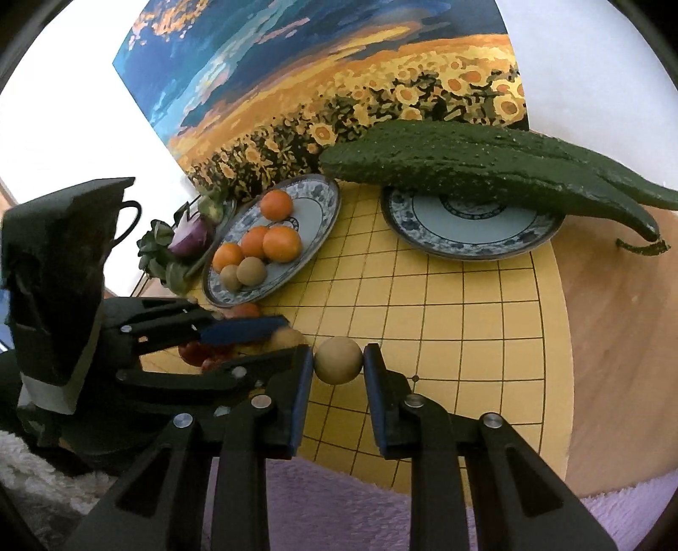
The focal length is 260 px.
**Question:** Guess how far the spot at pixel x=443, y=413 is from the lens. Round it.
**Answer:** The spot at pixel x=443, y=413 sits about 7 cm away.

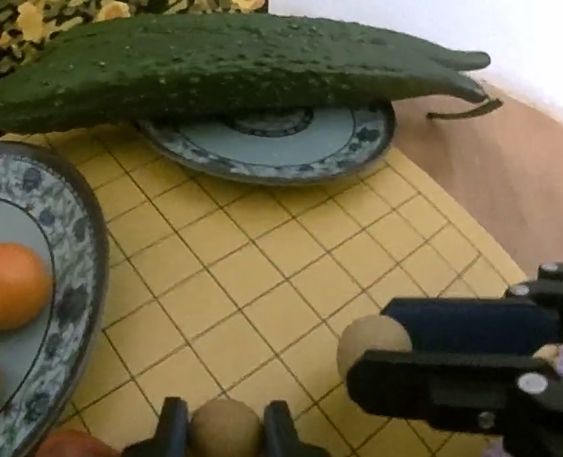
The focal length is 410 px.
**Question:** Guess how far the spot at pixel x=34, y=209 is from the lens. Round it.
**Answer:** The spot at pixel x=34, y=209 sits about 16 cm away.

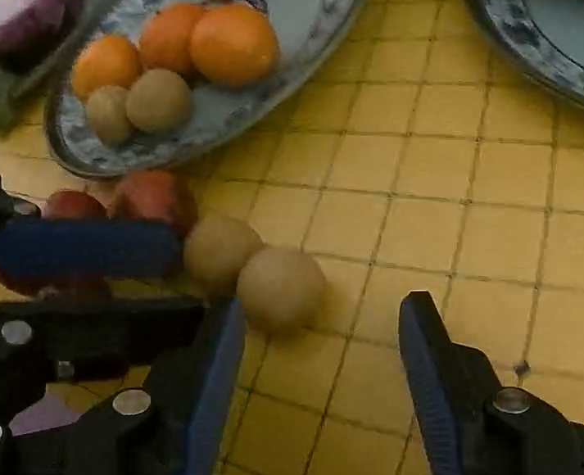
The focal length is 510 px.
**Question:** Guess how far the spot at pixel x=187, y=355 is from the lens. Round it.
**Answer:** The spot at pixel x=187, y=355 sits about 10 cm away.

